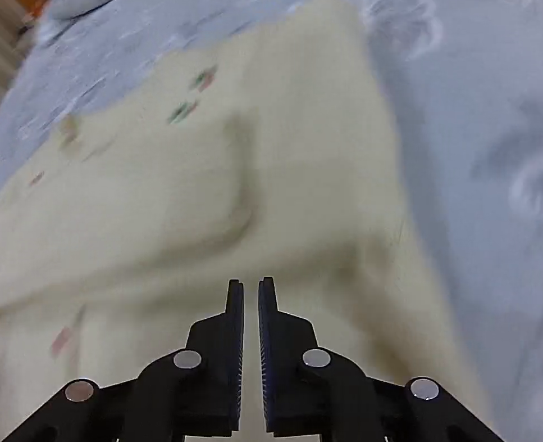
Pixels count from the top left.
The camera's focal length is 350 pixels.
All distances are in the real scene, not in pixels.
**Question:** From pixel 435,348, how far is pixel 69,298? Tell me briefly.
**Answer:** Between pixel 435,348 and pixel 69,298, the distance is 232 mm.

**Question:** Of the two, pixel 515,309 and pixel 470,0, which one is farther back? Answer in a sentence.
**Answer:** Of the two, pixel 515,309 and pixel 470,0, the farther is pixel 470,0.

**Question:** Which one's nearer, pixel 220,326 or pixel 117,0? Answer in a sentence.
**Answer:** In the depth comparison of pixel 220,326 and pixel 117,0, the closer one is pixel 220,326.

**Question:** in the picture how much farther away pixel 69,298 is than pixel 435,348
Answer in a sentence.
**Answer:** The camera's distance to pixel 69,298 is greater than its distance to pixel 435,348 by 93 mm.

**Question:** Quick one: depth of pixel 162,19? Tell me briefly.
**Answer:** The depth at pixel 162,19 is 391 mm.

